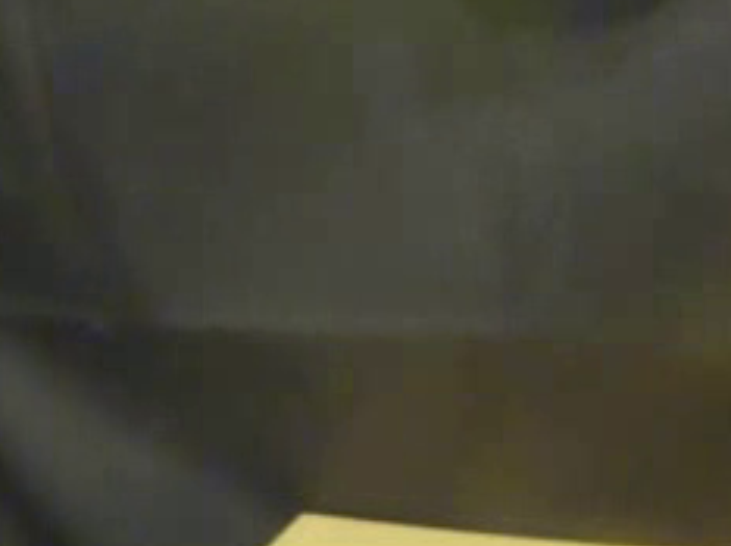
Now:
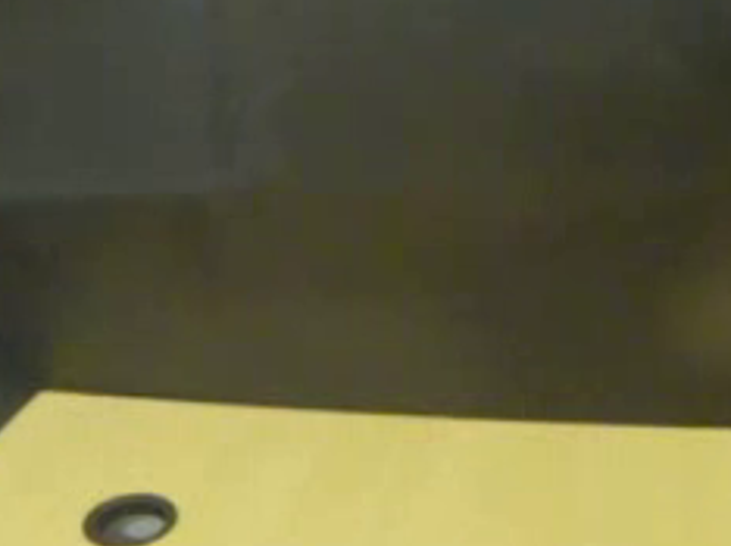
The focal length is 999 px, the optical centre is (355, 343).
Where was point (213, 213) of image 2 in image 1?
[500, 354]
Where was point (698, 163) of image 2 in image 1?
out of view
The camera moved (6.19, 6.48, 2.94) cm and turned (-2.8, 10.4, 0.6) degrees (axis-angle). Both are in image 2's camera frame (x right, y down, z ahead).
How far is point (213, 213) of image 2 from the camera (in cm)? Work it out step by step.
Same point in image 1: (500, 354)
Lens distortion: too large to triangulate
Depth by eye ≈ 58.7 cm
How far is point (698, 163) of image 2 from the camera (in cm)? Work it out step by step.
Same point in image 1: out of view, so can't triangulate
Depth by eye ≈ 51.3 cm
